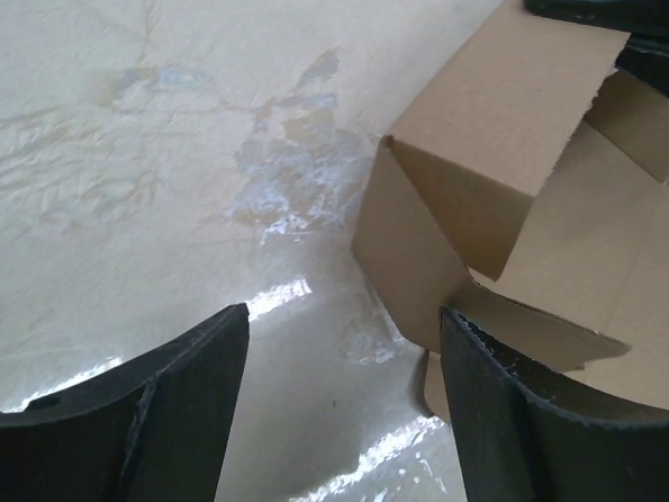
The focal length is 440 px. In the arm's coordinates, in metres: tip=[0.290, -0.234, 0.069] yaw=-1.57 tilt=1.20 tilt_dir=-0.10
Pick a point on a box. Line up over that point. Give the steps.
Box: pixel (523, 207)
Where the gripper would land: (317, 339)
Error right in the picture ≈ 0.041 m
Error up in the picture ≈ 0.024 m
Picture right, in the arm's axes = (cos(yaw), sin(yaw)) = (cos(-1.57), sin(-1.57)) = (0.001, -1.000)
Picture up, in the arm's axes = (-sin(yaw), cos(yaw)) = (1.000, 0.001)
Move = error right × picture right + error up × picture up = 0.041 × (0.001, -1.000) + 0.024 × (1.000, 0.001) = (0.024, -0.041) m
Target = tip + move = (0.290, -0.234) + (0.024, -0.041) = (0.314, -0.275) m
Distance to move = √(0.024² + (-0.041)²) = 0.048 m
Lined up before the move (within 0.02 m)? 0.048 ≥ 0.02, so no
